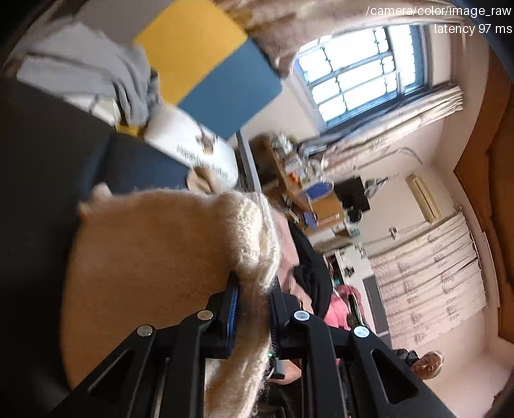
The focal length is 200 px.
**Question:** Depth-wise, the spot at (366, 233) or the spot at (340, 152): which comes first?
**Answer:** spot at (340, 152)

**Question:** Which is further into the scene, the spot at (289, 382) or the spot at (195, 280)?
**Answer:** spot at (289, 382)

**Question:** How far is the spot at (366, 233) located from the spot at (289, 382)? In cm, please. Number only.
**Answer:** 307

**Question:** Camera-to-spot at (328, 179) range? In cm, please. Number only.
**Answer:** 184

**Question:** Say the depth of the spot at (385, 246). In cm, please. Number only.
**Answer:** 255

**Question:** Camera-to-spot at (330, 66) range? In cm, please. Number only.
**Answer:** 111

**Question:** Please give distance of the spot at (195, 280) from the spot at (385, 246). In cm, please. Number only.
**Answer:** 323

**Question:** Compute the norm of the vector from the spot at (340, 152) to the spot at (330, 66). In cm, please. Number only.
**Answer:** 78

